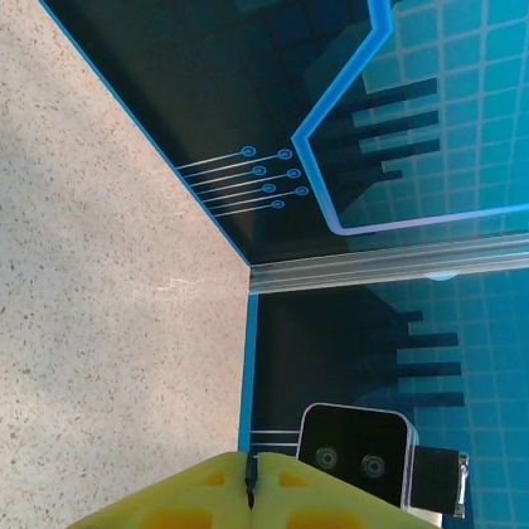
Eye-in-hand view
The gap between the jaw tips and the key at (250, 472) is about 0.014 m.
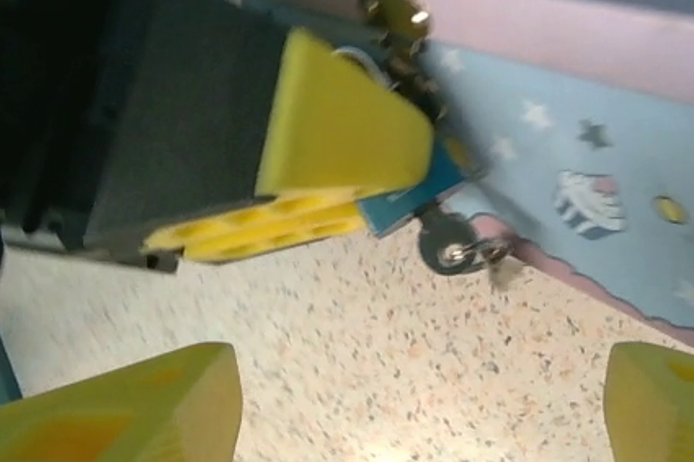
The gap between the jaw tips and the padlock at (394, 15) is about 0.081 m.
